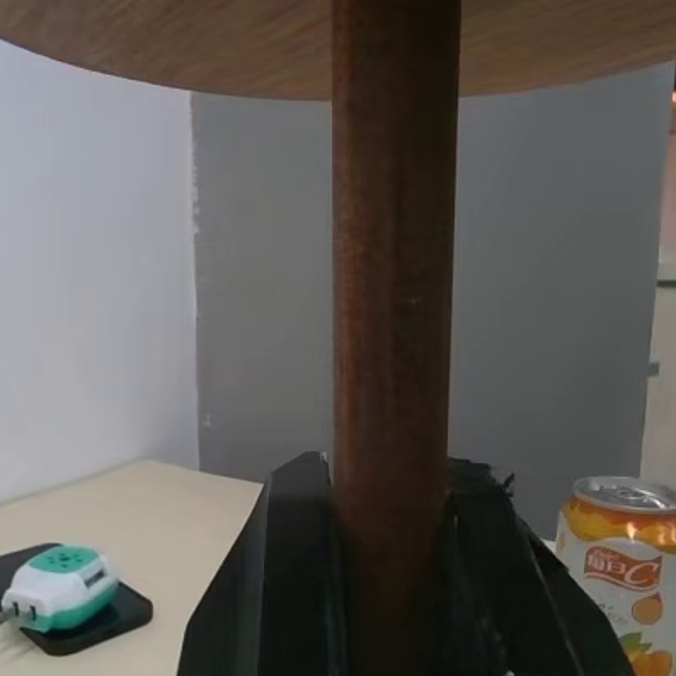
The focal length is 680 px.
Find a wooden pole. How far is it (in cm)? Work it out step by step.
Position in the image: (397, 46)
Edge pixels: (334, 408), (446, 408)
Size in pixels = 446 − 334 = 112 px
Physical size ≈ 1.2 cm
Distance = focal length × physical size / size in pixels = 680 × 1.2 / 112 = 7.3 cm
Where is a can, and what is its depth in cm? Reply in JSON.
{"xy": [627, 528], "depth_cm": 30.7}
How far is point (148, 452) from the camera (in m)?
0.854
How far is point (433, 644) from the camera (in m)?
0.074
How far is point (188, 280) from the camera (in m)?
0.880
